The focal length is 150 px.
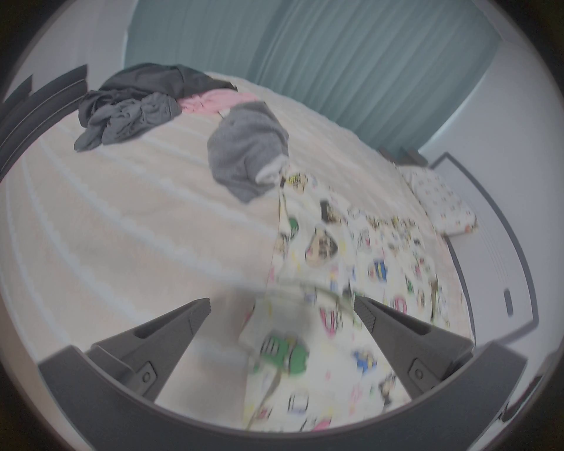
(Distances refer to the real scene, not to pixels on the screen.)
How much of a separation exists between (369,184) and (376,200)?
74 mm

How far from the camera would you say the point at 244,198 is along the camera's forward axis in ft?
0.708

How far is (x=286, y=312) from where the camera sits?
0.447 ft

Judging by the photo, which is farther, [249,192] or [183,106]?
[183,106]

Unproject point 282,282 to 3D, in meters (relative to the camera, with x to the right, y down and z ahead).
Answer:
(0.002, 0.064, 0.166)

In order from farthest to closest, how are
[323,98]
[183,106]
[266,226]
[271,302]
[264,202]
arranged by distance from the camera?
[323,98], [183,106], [264,202], [266,226], [271,302]

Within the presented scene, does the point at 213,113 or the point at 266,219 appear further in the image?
the point at 213,113

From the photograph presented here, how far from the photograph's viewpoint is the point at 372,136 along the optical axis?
1.204m

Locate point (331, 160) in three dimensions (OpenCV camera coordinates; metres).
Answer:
(0.156, -0.201, 0.437)

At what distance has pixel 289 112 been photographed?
1.971ft

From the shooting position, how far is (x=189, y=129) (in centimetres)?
26.8

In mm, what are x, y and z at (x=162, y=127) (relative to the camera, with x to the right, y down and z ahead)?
(-254, -211, 241)

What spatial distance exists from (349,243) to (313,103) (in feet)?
4.520

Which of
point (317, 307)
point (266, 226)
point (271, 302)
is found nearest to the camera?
point (271, 302)

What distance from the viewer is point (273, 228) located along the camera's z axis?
0.685 feet

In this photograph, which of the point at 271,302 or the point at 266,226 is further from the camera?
the point at 266,226

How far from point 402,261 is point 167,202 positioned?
0.467 metres

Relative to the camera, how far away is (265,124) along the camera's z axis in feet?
0.682

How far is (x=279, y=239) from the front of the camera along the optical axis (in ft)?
0.660

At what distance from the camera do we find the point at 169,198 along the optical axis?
0.563 ft

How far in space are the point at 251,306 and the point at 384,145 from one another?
5.907 feet

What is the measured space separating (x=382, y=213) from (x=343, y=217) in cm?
21.7

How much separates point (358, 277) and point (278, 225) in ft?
0.487
